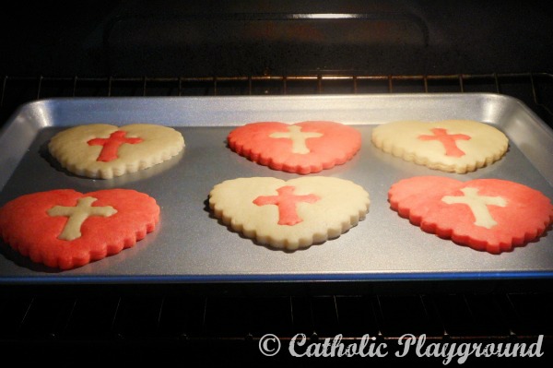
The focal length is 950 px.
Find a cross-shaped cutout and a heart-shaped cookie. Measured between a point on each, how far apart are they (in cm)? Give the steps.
Cross-shaped cutout: at (79, 216), depth ≈ 57.3 cm
Heart-shaped cookie: at (288, 207), depth ≈ 57.9 cm
Gap across the image ≈ 12.6 cm
Depth gap = 57.9 - 57.3 = 0.6 cm
Total distance = sqrt(gap across the image^2 + depth gap^2) = sqrt(12.6^2 + 0.6^2) = 12.6 cm
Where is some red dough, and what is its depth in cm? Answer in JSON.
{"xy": [300, 150], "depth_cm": 65.7}
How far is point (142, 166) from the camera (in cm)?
65.2
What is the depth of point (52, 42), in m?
0.709
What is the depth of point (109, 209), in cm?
58.2
